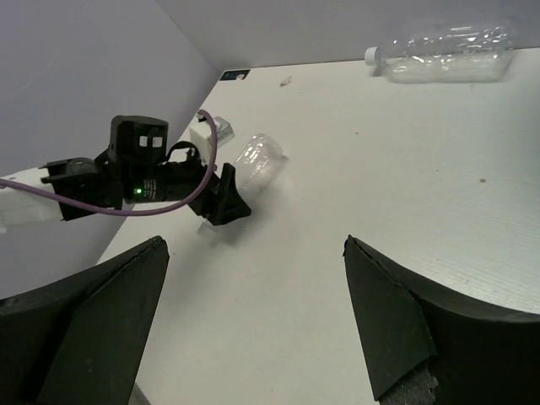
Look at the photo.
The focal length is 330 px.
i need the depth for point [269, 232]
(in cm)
54.6 centimetres.
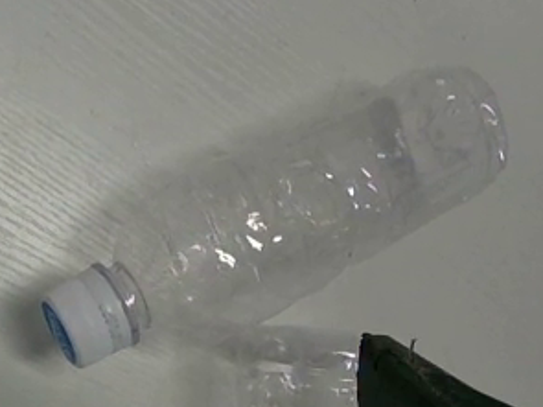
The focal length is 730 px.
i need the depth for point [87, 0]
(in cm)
29.0 centimetres.
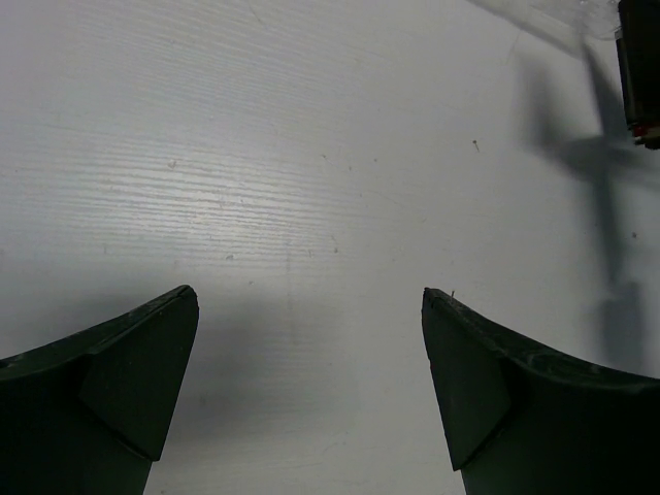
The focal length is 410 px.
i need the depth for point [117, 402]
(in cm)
9.4 centimetres.
